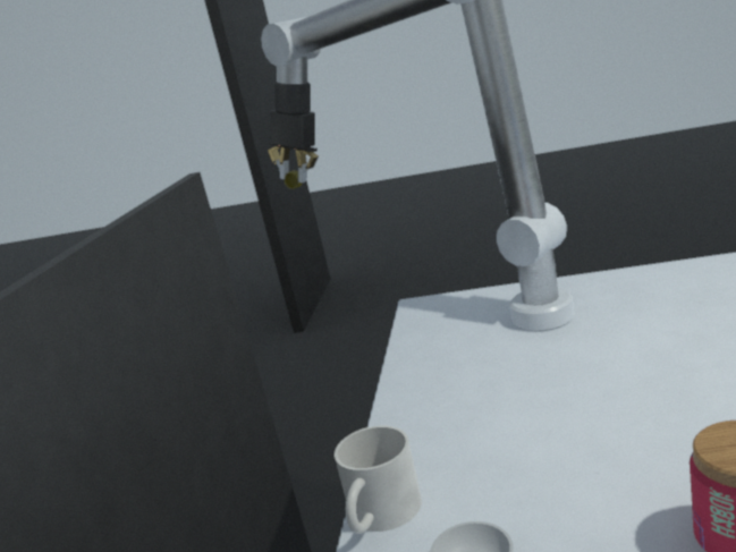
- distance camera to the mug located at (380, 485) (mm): 709
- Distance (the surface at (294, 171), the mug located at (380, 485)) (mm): 800
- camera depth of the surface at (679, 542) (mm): 627
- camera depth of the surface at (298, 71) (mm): 1293
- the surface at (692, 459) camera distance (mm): 606
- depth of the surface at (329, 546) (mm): 1657
